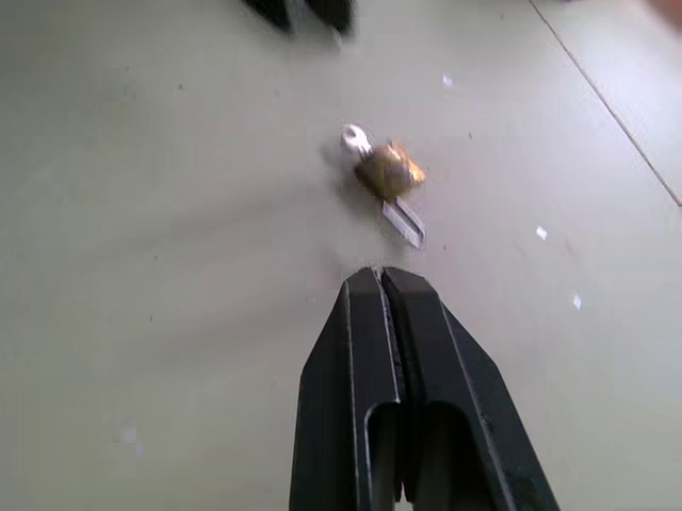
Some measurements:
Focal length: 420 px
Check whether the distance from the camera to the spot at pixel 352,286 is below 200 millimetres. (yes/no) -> Yes.
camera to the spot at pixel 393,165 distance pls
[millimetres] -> 182
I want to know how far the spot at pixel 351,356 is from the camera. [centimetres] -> 6.5
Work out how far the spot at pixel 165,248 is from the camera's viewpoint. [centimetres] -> 15.1
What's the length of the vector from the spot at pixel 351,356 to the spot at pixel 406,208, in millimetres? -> 136
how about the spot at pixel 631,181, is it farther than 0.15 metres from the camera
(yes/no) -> Yes.
